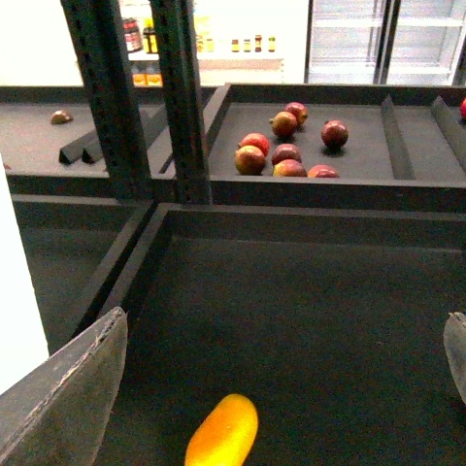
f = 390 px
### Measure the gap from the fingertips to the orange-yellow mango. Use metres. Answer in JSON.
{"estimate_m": 0.401}

